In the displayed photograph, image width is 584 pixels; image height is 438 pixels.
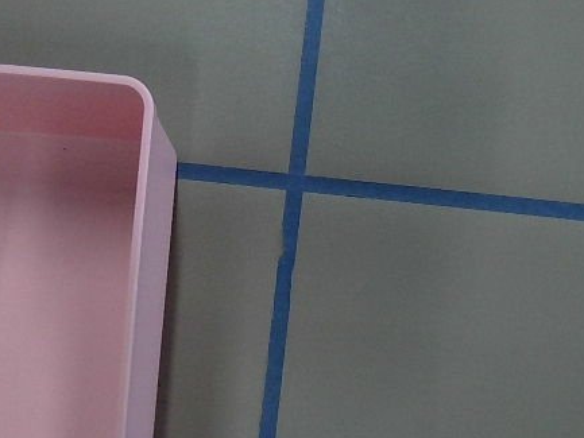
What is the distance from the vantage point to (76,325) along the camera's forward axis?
14.61 inches

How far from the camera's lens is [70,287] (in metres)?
0.373

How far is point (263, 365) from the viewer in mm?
373

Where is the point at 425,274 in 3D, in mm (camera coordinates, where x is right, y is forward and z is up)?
(81, 377, -34)

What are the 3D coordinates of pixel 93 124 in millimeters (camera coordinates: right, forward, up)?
(-112, 353, 53)

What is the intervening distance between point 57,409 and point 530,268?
0.295 m

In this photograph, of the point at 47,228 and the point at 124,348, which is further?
the point at 47,228

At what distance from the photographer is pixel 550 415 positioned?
37.0 cm

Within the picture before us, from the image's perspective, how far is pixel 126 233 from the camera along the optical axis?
1.233 ft

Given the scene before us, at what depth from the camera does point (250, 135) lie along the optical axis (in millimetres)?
383

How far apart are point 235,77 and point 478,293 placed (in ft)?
0.649

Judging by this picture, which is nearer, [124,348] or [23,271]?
[124,348]

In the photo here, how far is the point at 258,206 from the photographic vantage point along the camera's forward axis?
1.246 feet

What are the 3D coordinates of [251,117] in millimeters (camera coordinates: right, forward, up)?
(-25, 384, 62)

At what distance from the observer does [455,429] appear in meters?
0.370

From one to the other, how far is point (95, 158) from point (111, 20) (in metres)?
0.087

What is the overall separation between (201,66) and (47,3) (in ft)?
0.341

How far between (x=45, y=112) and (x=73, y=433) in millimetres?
187

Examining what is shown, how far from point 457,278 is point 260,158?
140 mm

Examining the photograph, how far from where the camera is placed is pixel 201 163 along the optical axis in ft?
1.253

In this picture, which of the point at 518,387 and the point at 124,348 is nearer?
the point at 124,348
